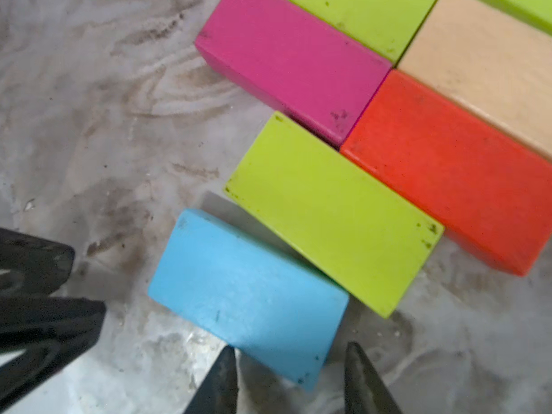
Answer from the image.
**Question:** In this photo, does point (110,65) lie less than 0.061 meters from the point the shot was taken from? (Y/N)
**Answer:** N

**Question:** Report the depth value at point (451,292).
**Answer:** approx. 0.094 meters

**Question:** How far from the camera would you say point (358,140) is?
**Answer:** approx. 0.088 meters

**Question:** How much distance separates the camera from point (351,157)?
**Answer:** approx. 0.089 meters

